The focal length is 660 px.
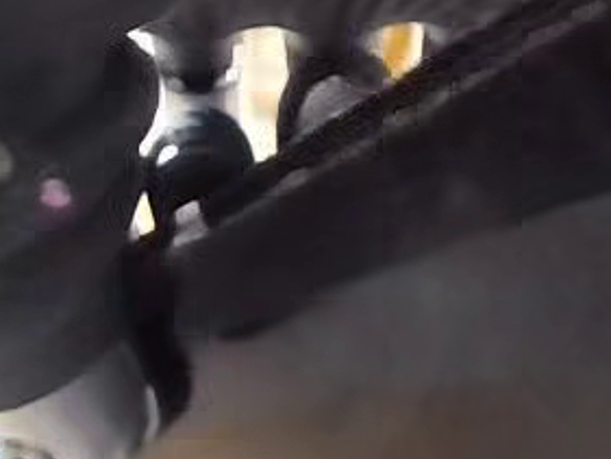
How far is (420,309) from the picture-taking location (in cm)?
7.4

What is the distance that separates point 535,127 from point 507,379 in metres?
0.026

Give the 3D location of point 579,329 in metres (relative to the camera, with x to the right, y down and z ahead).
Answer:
(0.027, 0.010, 0.067)

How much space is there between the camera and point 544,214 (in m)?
0.065

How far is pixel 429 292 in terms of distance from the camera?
7.2 cm

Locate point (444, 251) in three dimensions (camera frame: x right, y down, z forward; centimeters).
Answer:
(1.4, 0.2, 7.0)

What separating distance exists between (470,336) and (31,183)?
4.7cm

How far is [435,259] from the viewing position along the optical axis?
0.230ft

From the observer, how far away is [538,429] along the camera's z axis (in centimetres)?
7.0

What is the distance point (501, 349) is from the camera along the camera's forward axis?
71 millimetres

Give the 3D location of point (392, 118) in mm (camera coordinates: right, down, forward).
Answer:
(8, -11, 68)

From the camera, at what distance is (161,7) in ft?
0.207

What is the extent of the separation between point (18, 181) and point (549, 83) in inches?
1.84

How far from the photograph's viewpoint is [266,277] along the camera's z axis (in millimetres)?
81

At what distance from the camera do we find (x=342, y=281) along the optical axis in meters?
0.077

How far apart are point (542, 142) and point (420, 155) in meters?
0.011
